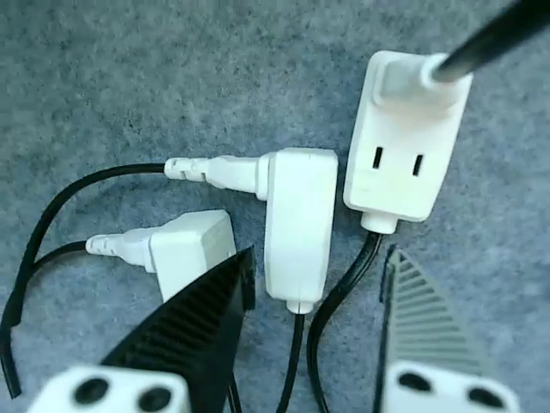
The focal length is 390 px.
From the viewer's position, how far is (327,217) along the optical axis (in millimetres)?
119

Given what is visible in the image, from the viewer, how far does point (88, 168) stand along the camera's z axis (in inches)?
6.59

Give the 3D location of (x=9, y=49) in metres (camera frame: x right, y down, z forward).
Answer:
(-0.111, -0.066, 0.163)

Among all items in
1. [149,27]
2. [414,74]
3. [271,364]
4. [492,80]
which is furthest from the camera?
[271,364]

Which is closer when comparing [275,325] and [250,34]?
[250,34]

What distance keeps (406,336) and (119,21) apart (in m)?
0.147

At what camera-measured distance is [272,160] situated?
0.396 ft

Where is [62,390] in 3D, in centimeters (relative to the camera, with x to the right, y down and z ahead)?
(-3.9, 3.4, 7.1)

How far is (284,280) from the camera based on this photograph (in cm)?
12.7

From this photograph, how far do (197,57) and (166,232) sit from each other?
6.6cm

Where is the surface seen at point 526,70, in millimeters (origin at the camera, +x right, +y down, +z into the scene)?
(79, -43, 122)

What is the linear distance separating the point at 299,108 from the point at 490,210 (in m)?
0.075

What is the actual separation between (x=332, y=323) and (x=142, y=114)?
11.4 centimetres

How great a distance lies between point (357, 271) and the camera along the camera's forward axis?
14.2 cm

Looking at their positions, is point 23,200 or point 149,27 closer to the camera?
point 149,27

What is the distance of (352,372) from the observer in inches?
6.37

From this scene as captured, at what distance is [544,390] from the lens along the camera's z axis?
145 mm

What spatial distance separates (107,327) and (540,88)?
0.654 feet

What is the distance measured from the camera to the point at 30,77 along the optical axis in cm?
16.3

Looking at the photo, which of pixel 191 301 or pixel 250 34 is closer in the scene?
pixel 191 301

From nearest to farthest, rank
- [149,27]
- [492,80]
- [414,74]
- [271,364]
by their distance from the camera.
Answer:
[414,74], [492,80], [149,27], [271,364]

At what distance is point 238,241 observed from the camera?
15.9cm

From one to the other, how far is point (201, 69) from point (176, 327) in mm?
96
